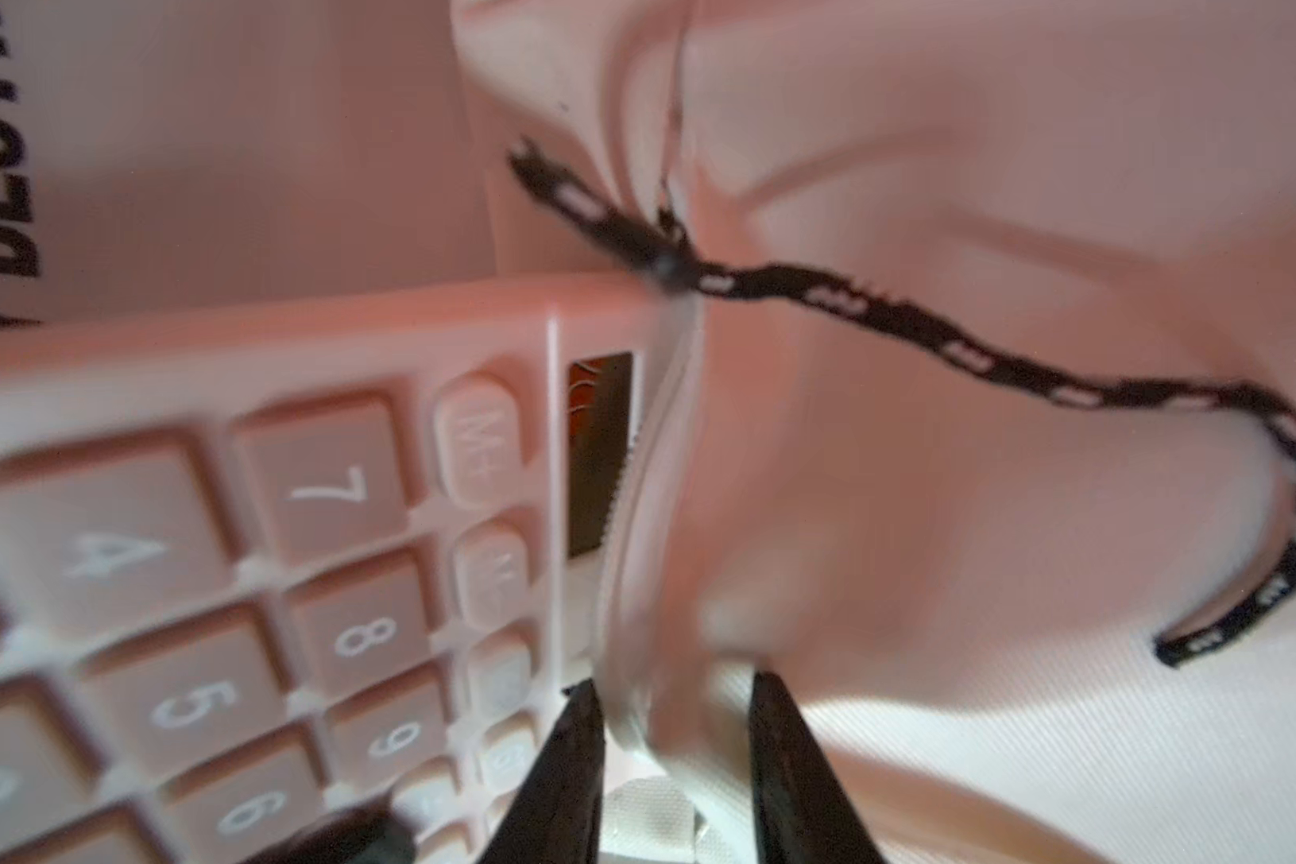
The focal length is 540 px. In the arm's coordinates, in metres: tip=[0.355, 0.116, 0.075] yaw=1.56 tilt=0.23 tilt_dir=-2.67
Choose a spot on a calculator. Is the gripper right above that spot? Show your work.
Calculator: pixel (270, 529)
Where the gripper would land: (677, 670)
Gap right in the image: about -0.046 m
Gap up in the image: about 0.042 m
Image right, in the arm's axes = (cos(yaw), sin(yaw)) = (cos(1.56), sin(1.56)) = (0.011, 1.000)
Image up, in the arm's axes = (-sin(yaw), cos(yaw)) = (-1.000, 0.011)
Move = gap right * image right + gap up * image up = -0.046 * (0.011, 1.000) + 0.042 * (-1.000, 0.011) = (-0.043, -0.046) m
Target = tip + move = (0.355, 0.116) + (-0.043, -0.046) = (0.312, 0.070) m
Length of the move = sqrt((-0.043)^2 + (-0.046)^2) = 0.063 m
Lined up (within 0.02 m)? 0.063 >= 0.02, so no
